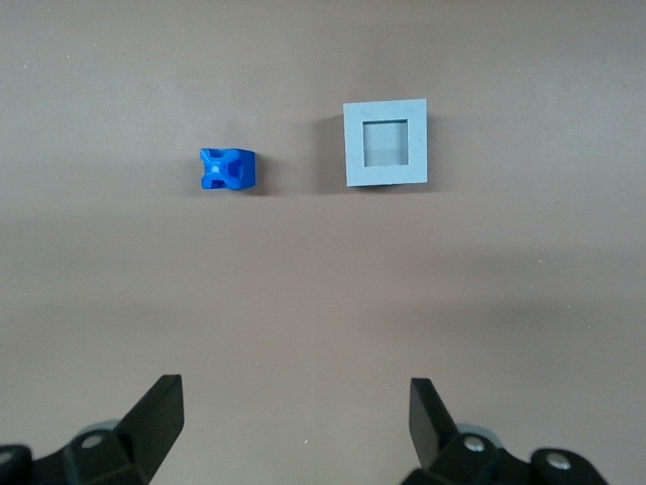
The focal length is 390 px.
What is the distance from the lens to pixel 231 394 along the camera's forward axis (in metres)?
0.58

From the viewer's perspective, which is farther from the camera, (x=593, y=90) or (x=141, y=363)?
(x=141, y=363)

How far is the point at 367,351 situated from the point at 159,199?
36.0cm

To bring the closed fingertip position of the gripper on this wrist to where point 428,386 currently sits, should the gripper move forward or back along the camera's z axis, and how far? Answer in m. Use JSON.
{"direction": "back", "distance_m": 0.025}

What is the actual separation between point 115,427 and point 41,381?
62.9 cm

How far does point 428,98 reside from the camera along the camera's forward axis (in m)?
0.50

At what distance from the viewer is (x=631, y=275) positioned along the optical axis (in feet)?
1.74

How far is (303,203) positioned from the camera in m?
0.53

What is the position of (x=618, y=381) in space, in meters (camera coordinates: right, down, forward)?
(0.421, 0.201, 0.558)

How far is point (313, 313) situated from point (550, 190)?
1.187 ft

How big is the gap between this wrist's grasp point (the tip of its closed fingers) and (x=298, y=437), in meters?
0.50

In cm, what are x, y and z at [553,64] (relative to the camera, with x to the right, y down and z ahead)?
(28.5, -22.5, 48.5)

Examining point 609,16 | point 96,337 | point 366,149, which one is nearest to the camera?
point 366,149

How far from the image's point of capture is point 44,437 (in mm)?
601

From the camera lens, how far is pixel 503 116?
49.9 centimetres

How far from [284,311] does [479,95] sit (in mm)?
389

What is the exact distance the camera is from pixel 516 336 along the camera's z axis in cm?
55.1

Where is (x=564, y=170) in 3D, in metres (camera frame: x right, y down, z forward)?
(0.312, -0.096, 0.508)

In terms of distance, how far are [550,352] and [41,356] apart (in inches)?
29.47

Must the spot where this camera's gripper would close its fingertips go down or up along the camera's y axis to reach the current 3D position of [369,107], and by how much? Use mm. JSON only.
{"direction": "up", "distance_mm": 203}

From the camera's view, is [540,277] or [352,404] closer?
[540,277]

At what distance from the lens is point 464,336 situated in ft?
1.81

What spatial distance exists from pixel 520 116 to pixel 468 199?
0.402ft

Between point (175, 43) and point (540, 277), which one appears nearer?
point (175, 43)

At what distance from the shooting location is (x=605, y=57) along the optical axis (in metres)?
0.48

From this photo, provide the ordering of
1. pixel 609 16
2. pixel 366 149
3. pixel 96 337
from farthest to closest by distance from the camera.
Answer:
pixel 96 337 → pixel 609 16 → pixel 366 149

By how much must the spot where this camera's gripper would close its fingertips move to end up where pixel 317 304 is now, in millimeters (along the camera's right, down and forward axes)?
(-5, 34, 396)
